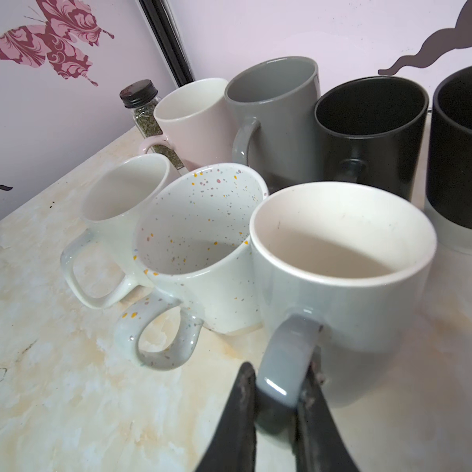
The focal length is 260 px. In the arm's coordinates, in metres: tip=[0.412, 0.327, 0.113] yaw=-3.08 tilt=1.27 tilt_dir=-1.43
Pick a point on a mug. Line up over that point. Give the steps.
Mug: at (213, 222)
Going straight down, the gripper lands at: (272, 374)
Gap right in the picture ≈ -0.058 m
Gap up in the picture ≈ 0.123 m
Picture right, in the arm's axes = (cos(yaw), sin(yaw)) = (cos(-3.08), sin(-3.08)) = (-0.998, -0.062)
Picture up, in the arm's axes = (-sin(yaw), cos(yaw)) = (0.062, -0.998)
Move = gap right × picture right + gap up × picture up = -0.058 × (-0.998, -0.062) + 0.123 × (0.062, -0.998) = (0.066, -0.119) m
Target = tip + move = (0.412, 0.327) + (0.066, -0.119) = (0.478, 0.208) m
Distance to move = √(0.066² + (-0.119)²) = 0.136 m
Lined up before the move (within 0.02 m)? 0.136 ≥ 0.02, so no
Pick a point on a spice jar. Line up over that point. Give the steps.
Spice jar: at (140, 99)
Going straight down, the gripper lands at: (272, 374)
Gap right in the picture ≈ -0.159 m
Gap up in the picture ≈ 0.293 m
Picture right, in the arm's axes = (cos(yaw), sin(yaw)) = (cos(-3.08), sin(-3.08)) = (-0.998, -0.062)
Picture up, in the arm's axes = (-sin(yaw), cos(yaw)) = (0.062, -0.998)
Move = gap right × picture right + gap up × picture up = -0.159 × (-0.998, -0.062) + 0.293 × (0.062, -0.998) = (0.177, -0.283) m
Target = tip + move = (0.412, 0.327) + (0.177, -0.283) = (0.589, 0.044) m
Distance to move = √(0.177² + (-0.283)²) = 0.334 m
Lined up before the move (within 0.02 m)? 0.334 ≥ 0.02, so no
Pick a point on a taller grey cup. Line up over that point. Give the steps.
Taller grey cup: at (276, 153)
Going straight down, the gripper lands at: (272, 374)
Gap right in the picture ≈ 0.000 m
Gap up in the picture ≈ 0.163 m
Picture right, in the arm's axes = (cos(yaw), sin(yaw)) = (cos(-3.08), sin(-3.08)) = (-0.998, -0.062)
Picture up, in the arm's axes = (-sin(yaw), cos(yaw)) = (0.062, -0.998)
Move = gap right × picture right + gap up × picture up = 0.000 × (-0.998, -0.062) + 0.163 × (0.062, -0.998) = (0.010, -0.163) m
Target = tip + move = (0.412, 0.327) + (0.010, -0.163) = (0.422, 0.164) m
Distance to move = √(0.010² + (-0.163)²) = 0.163 m
Lined up before the move (within 0.02 m)? 0.163 ≥ 0.02, so no
